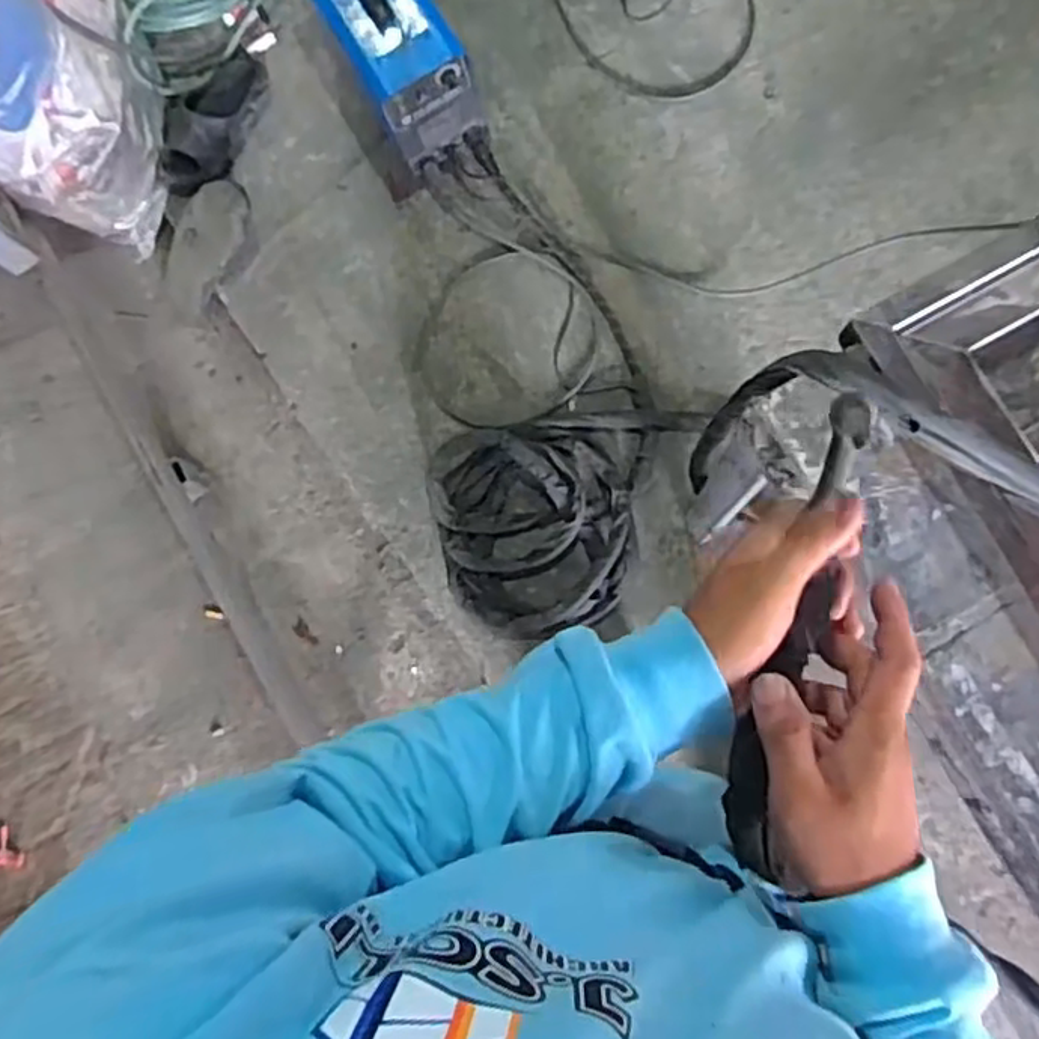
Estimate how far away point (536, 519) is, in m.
1.44
